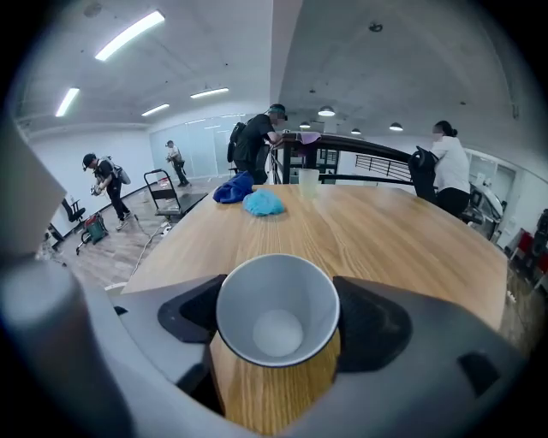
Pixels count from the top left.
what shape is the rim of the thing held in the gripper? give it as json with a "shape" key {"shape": "round"}
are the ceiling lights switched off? no, they're on
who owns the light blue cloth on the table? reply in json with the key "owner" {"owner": "can't tell from the photo"}
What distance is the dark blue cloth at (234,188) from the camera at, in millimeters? around 440mm
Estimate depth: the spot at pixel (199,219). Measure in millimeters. around 332mm
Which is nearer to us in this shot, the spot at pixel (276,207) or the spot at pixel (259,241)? the spot at pixel (259,241)
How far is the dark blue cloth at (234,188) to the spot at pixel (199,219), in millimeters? around 166mm
